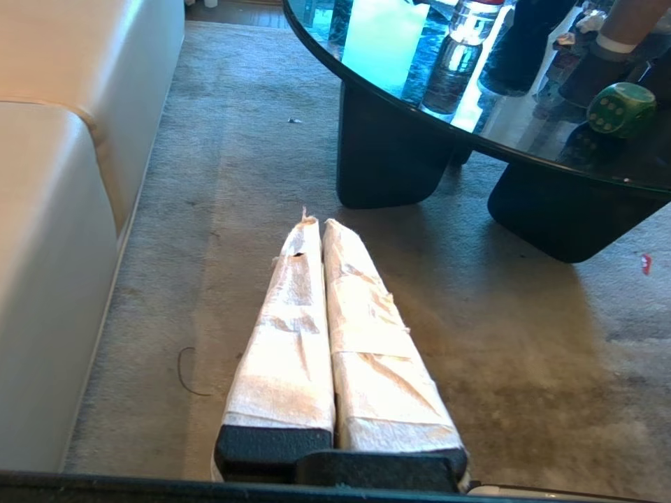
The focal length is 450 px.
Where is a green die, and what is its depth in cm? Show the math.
Position in the image: (621, 108)
Opposite edges: (594, 97), (646, 123)
Size in the image = √((646 − 594)² + (123 − 97)²) = 58 px
Actual size ≈ 6.7 cm
Depth = focal length × actual size ÷ size in the image = 450 × 6.7 ÷ 58 = 52.0 cm
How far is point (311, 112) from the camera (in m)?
1.323
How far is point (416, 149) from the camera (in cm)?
95.0
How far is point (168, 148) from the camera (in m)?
1.163
